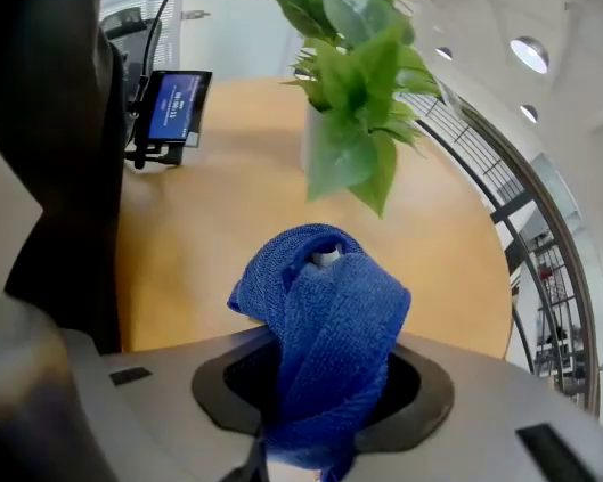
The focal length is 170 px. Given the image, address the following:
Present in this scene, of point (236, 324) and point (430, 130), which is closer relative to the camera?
point (236, 324)

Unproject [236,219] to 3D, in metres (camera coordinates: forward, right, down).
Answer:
(0.186, -0.071, -0.023)

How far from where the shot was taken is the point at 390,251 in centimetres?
21.1

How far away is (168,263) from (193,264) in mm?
26

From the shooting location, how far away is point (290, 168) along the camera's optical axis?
0.244 meters

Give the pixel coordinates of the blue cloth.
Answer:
(334,321)

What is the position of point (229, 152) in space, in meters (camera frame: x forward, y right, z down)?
(0.235, -0.109, -0.131)

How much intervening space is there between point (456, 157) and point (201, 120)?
1020mm

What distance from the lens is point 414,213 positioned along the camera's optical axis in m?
0.265

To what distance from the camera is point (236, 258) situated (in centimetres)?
16.6

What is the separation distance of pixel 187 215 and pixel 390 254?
0.816ft

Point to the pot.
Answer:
[317, 149]

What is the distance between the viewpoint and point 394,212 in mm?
252

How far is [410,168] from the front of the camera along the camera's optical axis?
0.350m

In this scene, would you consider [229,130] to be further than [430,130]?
No

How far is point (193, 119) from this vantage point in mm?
185

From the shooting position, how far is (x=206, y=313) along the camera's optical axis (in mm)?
136

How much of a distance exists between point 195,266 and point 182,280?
18 mm
